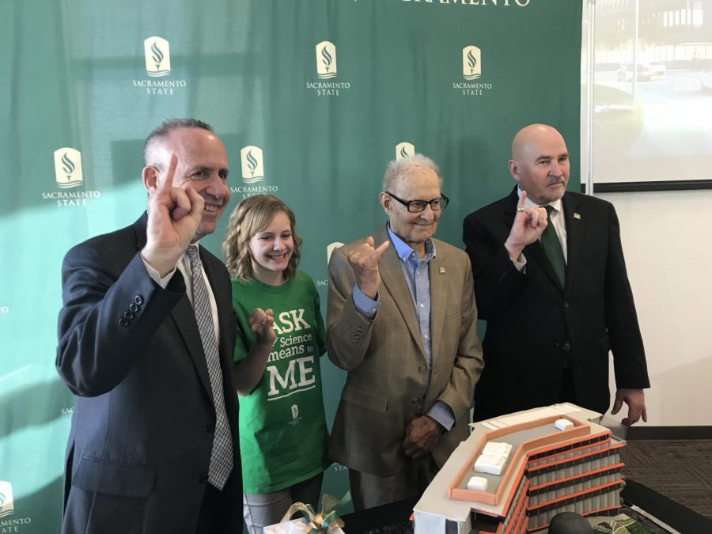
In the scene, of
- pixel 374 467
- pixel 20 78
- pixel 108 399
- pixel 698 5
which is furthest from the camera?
pixel 698 5

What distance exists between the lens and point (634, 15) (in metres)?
3.99

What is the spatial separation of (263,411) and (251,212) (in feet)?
2.33

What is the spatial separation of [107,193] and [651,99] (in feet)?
11.7

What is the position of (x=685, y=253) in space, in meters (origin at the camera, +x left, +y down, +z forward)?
(-2.35, -0.10, 4.19)

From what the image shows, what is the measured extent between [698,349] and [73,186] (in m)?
4.21

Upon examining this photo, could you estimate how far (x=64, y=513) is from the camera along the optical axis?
4.59 ft

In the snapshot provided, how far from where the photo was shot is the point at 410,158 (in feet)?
7.48

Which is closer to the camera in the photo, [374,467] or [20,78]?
[374,467]

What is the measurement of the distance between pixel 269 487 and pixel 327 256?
51.0 inches

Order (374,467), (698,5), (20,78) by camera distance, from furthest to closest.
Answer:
(698,5), (20,78), (374,467)

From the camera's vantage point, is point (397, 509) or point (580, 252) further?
point (580, 252)

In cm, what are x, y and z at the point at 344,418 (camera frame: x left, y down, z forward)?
(4, 56, 219)

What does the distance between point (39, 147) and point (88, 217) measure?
0.37 m

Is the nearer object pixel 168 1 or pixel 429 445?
pixel 429 445

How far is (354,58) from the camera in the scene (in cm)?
293

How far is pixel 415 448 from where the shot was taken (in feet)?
6.89

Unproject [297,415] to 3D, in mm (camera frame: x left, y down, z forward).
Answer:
(209, 536, 2121)

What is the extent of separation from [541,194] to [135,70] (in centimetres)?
193

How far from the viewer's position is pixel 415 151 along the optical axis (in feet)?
10.00

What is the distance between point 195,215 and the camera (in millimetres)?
1197

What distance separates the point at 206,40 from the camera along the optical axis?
110 inches

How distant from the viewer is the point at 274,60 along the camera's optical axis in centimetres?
287
